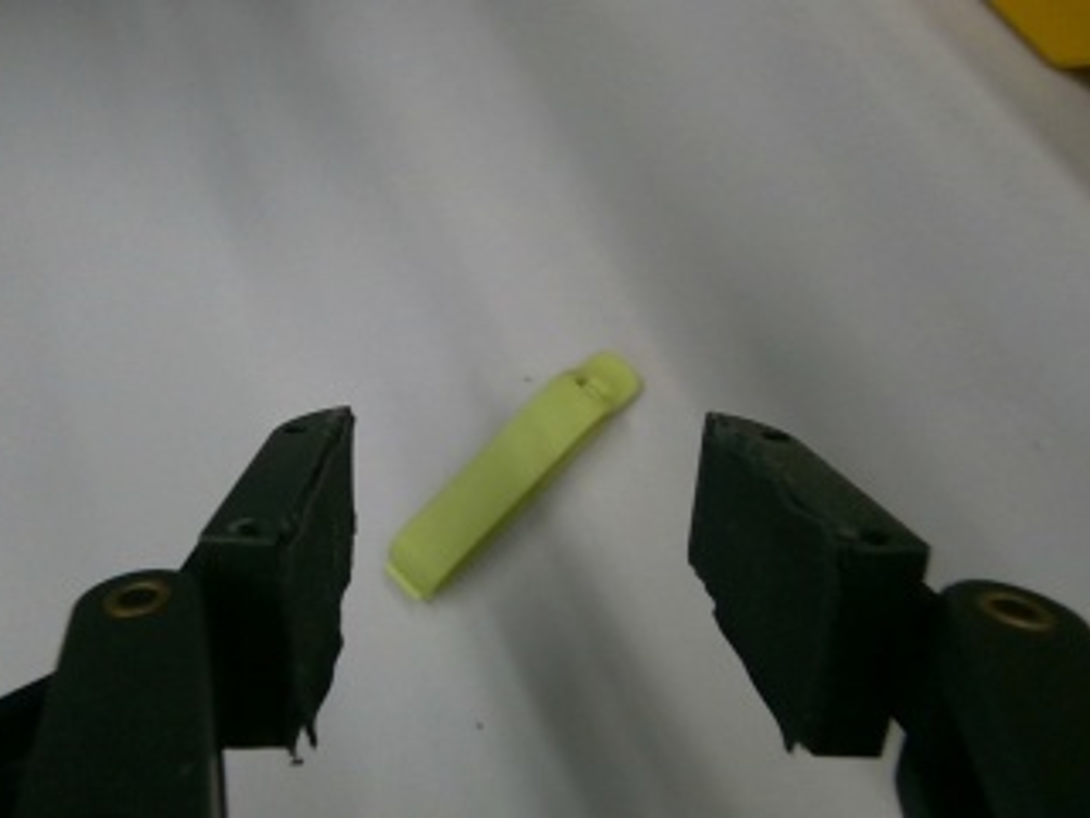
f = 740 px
How long is the lime-green plastic strip @ (556, 424) at its longest point (centimeters)? Reply in plain English.
Tip to tip, the lime-green plastic strip @ (556, 424) measures about 6.8 cm.
What's the lime-green plastic strip @ (556, 424)'s width (centimeters)? Reply in plain English.
The real width of the lime-green plastic strip @ (556, 424) is roughly 1.4 cm.
